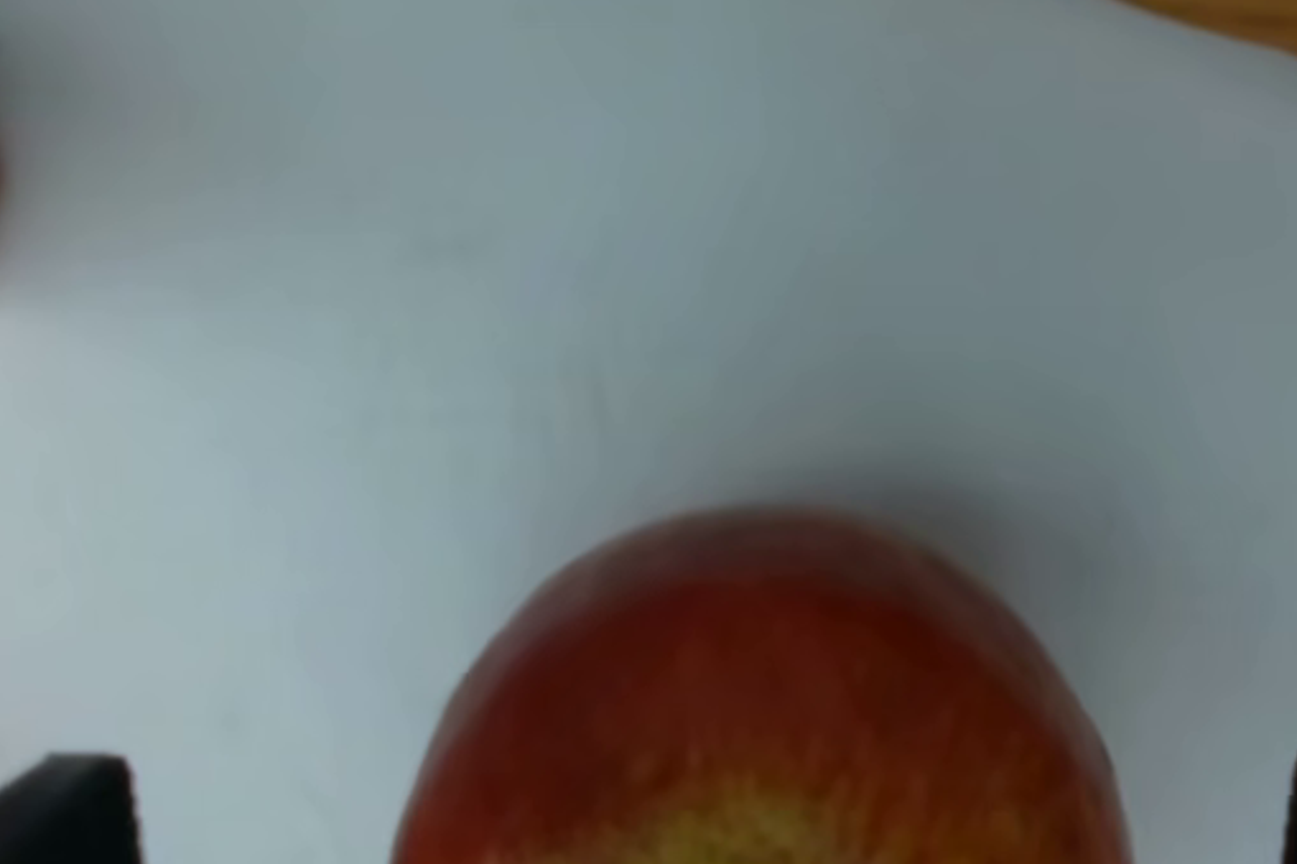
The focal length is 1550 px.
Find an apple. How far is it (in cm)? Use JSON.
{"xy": [765, 783], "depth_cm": 14.8}
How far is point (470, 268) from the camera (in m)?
0.217
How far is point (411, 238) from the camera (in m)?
0.218
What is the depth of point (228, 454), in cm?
22.1
